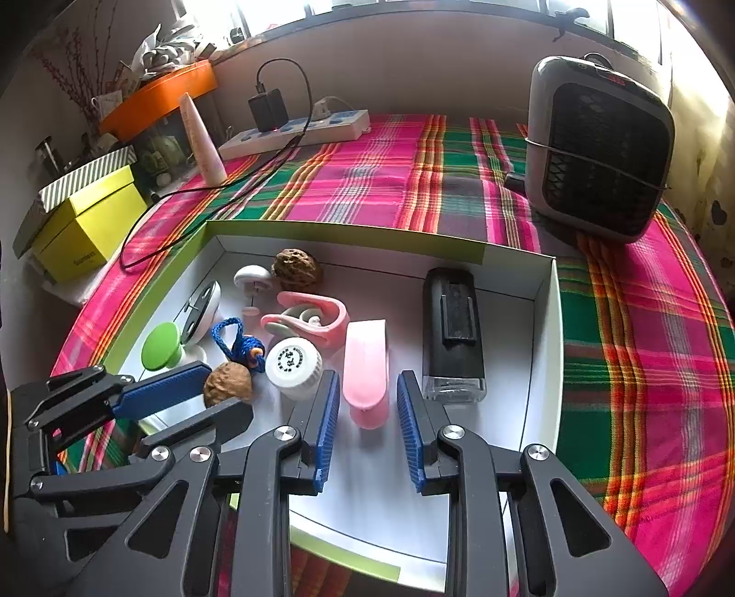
Q: Quick sanity check: the spot at pixel 297,459 more than 4 centimeters out from the camera? Answer in JSON.
A: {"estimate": true}
Q: Is the spot at pixel 236,380 in front of the spot at pixel 330,425, as seen from the camera? Answer in JSON.
A: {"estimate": false}
Q: Could you tell me how far apart the spot at pixel 330,425 and the spot at pixel 312,301 really are? Measure in cm. Answer in JSON.
A: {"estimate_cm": 7.6}
